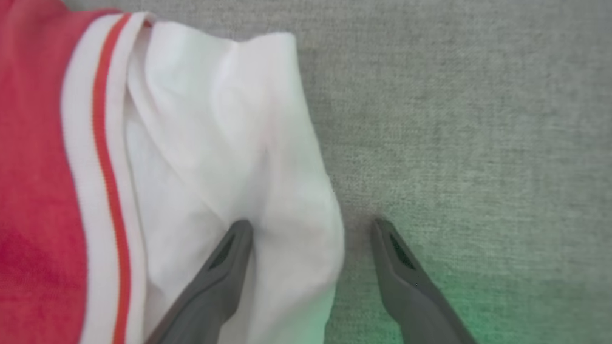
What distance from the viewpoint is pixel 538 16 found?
10.6 cm

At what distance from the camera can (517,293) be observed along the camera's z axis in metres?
0.094

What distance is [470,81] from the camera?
0.105 m

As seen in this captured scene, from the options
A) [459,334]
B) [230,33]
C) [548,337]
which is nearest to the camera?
[459,334]

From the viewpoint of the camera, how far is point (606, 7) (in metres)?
0.105

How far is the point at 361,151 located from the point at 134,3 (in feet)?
0.373

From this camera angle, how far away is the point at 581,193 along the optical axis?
9.5 cm

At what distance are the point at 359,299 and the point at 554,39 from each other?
115 millimetres

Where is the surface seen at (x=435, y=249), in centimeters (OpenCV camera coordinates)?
(4.3, 2.6, 9.9)

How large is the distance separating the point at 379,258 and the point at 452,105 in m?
0.059

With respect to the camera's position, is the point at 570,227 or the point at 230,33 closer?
the point at 570,227

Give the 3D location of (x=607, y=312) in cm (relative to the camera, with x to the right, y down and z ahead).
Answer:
(9.5, 4.4, 8.9)

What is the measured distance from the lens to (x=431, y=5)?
0.365 ft

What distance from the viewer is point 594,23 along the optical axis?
104mm

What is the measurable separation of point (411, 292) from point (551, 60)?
0.315ft

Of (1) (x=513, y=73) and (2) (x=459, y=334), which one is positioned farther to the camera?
(1) (x=513, y=73)

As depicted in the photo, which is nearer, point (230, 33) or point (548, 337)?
point (548, 337)

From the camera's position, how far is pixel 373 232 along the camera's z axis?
0.325 ft

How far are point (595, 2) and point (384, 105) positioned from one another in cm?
8.9

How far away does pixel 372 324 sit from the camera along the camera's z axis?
9.8 cm

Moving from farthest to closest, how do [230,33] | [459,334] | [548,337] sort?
1. [230,33]
2. [548,337]
3. [459,334]

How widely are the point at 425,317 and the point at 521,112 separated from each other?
0.257 feet

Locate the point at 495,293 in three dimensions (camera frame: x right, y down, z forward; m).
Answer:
(0.061, 0.039, 0.094)
